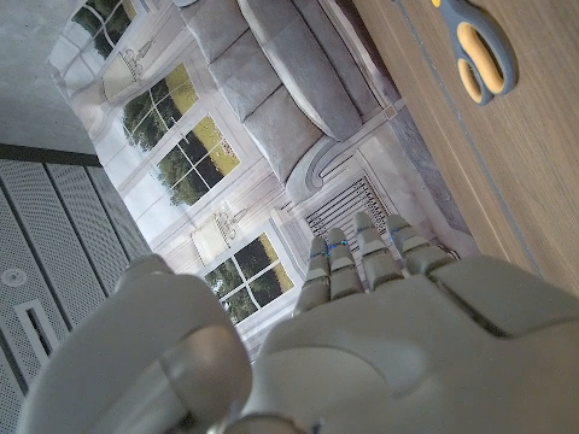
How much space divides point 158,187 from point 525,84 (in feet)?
2.904

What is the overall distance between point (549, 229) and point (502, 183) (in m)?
0.083

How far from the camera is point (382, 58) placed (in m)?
0.639

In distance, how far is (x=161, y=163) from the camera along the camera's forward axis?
84.5 centimetres

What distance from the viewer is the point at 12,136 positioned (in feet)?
4.626

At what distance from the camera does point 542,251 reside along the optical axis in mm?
331

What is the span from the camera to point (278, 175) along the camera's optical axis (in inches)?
29.79

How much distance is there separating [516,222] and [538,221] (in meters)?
0.060

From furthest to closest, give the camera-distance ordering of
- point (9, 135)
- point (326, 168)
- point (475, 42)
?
point (9, 135), point (326, 168), point (475, 42)

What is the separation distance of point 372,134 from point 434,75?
10.77 inches

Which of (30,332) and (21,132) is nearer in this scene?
(30,332)

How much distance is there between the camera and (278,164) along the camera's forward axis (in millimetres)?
756

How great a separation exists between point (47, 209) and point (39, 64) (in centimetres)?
64.6

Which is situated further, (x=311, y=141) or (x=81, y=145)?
(x=81, y=145)

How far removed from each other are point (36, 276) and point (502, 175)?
170.8 centimetres

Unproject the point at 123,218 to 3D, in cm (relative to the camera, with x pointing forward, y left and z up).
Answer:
(186.6, 110.7, -1.3)

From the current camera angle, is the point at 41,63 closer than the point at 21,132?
Yes

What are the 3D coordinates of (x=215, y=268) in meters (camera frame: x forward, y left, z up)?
(0.840, 0.227, -0.146)

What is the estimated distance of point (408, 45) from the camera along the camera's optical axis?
17.43 inches

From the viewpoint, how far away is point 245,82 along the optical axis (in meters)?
0.735

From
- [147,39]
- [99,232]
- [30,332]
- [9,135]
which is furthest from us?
[99,232]

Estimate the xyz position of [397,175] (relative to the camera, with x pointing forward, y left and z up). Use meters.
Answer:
(0.657, -0.270, 0.095)

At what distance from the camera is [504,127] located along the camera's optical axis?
0.926ft
